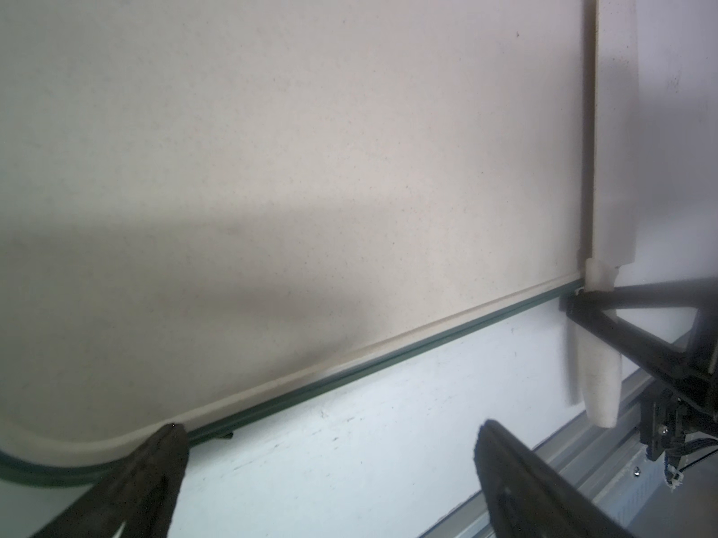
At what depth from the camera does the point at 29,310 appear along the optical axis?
0.079 metres

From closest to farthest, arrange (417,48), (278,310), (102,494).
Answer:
(102,494), (278,310), (417,48)

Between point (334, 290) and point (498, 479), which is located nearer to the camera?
point (498, 479)

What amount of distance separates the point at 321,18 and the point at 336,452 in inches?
6.87

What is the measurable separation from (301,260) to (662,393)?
414 millimetres

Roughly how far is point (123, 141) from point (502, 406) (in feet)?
0.776

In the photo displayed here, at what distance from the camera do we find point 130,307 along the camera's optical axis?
0.301 feet

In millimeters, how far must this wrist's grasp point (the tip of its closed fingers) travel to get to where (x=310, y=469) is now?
53

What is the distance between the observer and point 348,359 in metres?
0.139

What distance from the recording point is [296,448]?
0.129 meters

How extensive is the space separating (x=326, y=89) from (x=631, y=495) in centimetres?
45.8

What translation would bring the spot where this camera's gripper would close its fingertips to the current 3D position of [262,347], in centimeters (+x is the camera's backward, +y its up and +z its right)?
(-2.1, 2.0, -3.0)

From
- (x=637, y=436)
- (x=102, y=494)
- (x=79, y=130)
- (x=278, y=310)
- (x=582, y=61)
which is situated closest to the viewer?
(x=102, y=494)

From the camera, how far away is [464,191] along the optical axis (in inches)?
6.55

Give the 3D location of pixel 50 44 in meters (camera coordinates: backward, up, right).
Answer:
(-0.076, 0.059, -0.087)

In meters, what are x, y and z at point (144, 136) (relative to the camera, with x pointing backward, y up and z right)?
(-0.089, 0.039, -0.068)

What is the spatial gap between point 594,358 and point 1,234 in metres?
0.320

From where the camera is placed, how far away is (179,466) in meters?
0.087

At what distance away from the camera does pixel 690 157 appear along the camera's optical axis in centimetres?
35.6

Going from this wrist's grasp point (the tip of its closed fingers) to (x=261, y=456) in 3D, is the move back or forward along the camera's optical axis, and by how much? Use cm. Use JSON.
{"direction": "forward", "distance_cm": 2.5}

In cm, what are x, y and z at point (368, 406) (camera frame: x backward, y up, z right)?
(-14.8, -6.3, 0.4)

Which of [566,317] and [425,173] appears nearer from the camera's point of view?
[425,173]

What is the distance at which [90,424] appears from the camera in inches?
3.49

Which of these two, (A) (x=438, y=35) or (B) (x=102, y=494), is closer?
(B) (x=102, y=494)

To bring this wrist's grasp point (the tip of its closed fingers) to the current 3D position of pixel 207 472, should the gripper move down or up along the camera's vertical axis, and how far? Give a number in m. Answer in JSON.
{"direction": "down", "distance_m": 0.022}

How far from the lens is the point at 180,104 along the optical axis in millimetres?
94

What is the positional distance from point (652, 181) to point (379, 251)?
317mm
